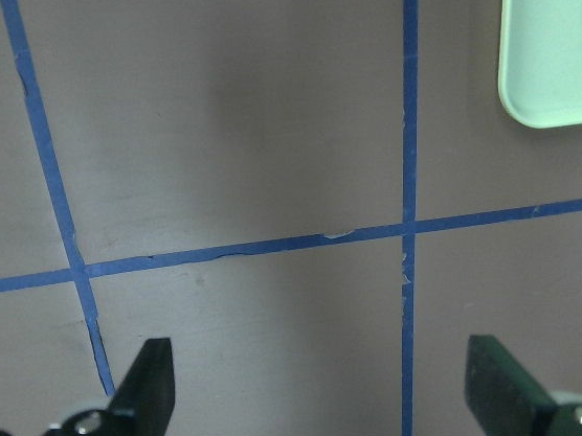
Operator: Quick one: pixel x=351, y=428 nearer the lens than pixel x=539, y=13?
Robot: no
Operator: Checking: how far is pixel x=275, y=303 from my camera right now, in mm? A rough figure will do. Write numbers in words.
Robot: three hundred seventy millimetres
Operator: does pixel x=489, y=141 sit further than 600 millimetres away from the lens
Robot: no
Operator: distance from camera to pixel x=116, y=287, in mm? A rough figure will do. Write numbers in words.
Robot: three hundred forty-eight millimetres
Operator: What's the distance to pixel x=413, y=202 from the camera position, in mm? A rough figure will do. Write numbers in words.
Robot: three hundred sixty millimetres
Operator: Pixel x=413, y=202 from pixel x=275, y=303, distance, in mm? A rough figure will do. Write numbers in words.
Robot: one hundred twenty-seven millimetres
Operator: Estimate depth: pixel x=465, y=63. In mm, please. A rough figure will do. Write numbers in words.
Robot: three hundred thirty-three millimetres
